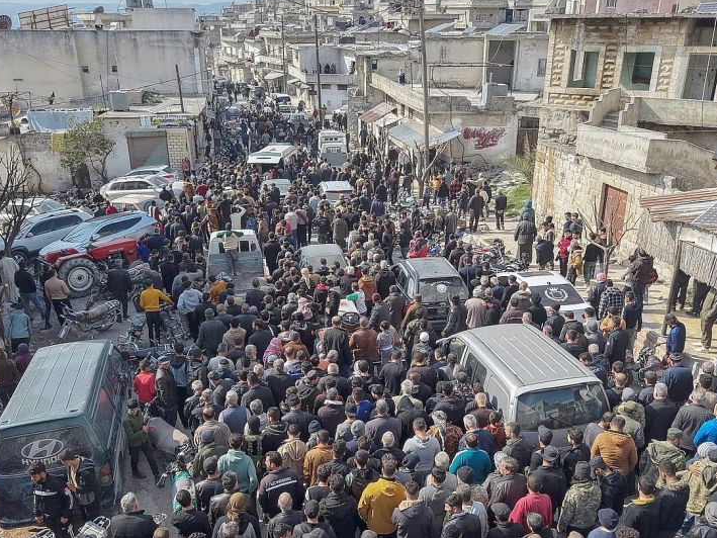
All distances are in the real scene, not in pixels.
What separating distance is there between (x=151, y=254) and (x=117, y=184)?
10.6 m

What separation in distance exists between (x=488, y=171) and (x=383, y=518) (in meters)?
22.3

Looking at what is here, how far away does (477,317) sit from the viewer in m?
10.8

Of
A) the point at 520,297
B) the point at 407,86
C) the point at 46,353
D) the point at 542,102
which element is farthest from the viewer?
the point at 407,86

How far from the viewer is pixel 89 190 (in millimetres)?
27649

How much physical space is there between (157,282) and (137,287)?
4.87 feet

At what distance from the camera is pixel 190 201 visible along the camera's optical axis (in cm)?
1927

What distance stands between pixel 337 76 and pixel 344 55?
73.5 inches

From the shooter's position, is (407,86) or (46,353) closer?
(46,353)

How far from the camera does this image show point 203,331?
1036 centimetres

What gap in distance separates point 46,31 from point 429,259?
112 feet

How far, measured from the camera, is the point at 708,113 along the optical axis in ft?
65.7

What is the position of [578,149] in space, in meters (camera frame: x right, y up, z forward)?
(6.01, 3.27, 17.49)

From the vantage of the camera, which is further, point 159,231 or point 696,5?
point 696,5

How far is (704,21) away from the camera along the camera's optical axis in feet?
66.9

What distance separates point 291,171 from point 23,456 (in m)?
18.9

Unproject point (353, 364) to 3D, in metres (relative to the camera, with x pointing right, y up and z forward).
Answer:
(-0.08, -1.50, 10.01)

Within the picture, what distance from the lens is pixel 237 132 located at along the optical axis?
37472 millimetres

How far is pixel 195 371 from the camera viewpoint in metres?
9.76

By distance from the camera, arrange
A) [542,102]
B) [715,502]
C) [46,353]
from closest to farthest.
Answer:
[715,502] → [46,353] → [542,102]

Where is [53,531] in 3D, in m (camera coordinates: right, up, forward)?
(-3.34, -2.87, 6.97)

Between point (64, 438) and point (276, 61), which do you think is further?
point (276, 61)

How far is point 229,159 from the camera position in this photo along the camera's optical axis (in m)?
31.0
